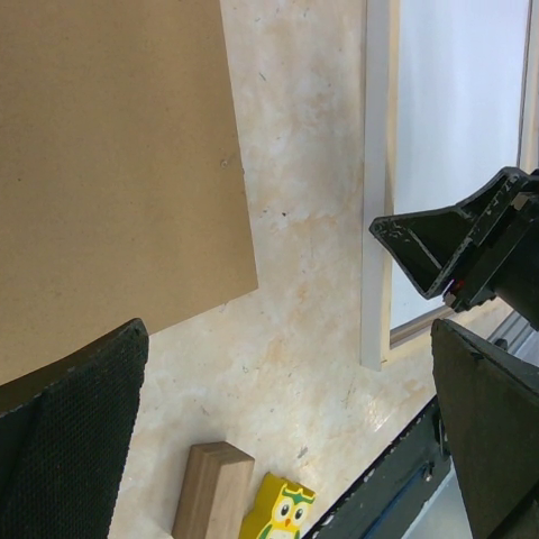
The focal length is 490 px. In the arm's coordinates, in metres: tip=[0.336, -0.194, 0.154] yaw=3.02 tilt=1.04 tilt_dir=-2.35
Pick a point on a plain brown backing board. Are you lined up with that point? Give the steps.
Plain brown backing board: at (28, 212)
Spot straight below the gripper: (97, 287)
Offset right in the image ~ -0.032 m
Offset up in the image ~ 0.036 m
Image right, in the arm's axes = (cos(yaw), sin(yaw)) = (cos(3.02), sin(3.02)) = (-0.993, 0.121)
Image up, in the arm's axes = (-sin(yaw), cos(yaw)) = (-0.121, -0.993)
Move = offset right * image right + offset up * image up = -0.032 * (-0.993, 0.121) + 0.036 * (-0.121, -0.993) = (0.027, -0.040) m
Goal = tip + move = (0.336, -0.194) + (0.027, -0.040) = (0.363, -0.234) m
Distance to move = sqrt(0.027**2 + (-0.040)**2) = 0.048 m
Lined up (within 0.02 m)? 0.048 >= 0.02, so no
